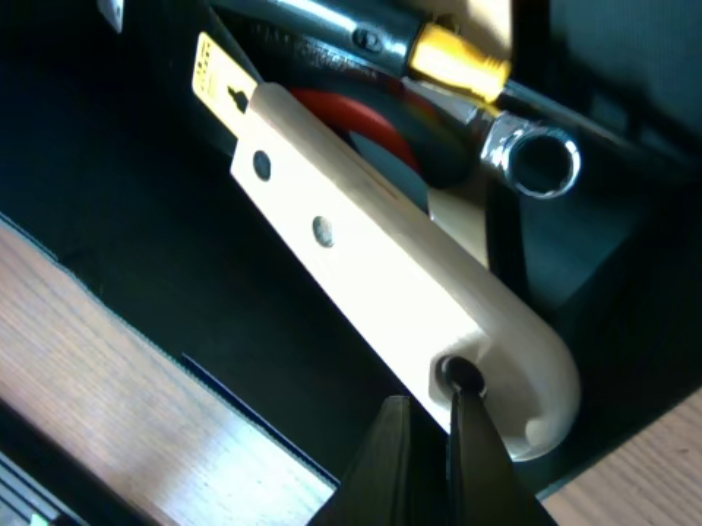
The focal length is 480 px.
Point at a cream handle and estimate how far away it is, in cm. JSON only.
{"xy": [378, 250], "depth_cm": 9.6}
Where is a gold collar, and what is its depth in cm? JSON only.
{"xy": [451, 59], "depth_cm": 11.2}
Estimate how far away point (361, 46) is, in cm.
11.3
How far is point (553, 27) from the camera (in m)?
0.13
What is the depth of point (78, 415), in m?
0.28
